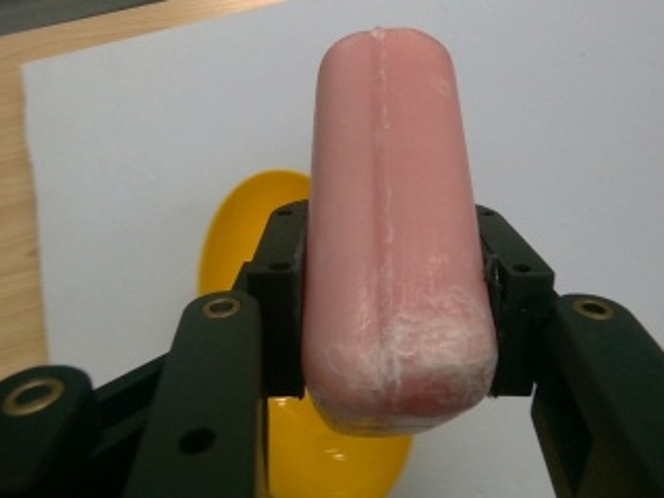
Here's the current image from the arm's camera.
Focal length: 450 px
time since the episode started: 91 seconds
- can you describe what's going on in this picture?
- a dark two-jawed gripper is holding a pink, rounded bar-shaped object with some whitish residue on it. behind it there's a glossy yellow dish sitting on a white sheet. a bit of light wooden surface shows at the left edge.
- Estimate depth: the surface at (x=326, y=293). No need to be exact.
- 8 centimetres
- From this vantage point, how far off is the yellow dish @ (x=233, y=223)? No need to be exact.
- 19 centimetres
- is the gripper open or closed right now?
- closed around a pink object
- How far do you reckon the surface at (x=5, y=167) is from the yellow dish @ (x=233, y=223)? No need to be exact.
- 20 centimetres
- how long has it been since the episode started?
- it's been 91 seconds since the episode started.
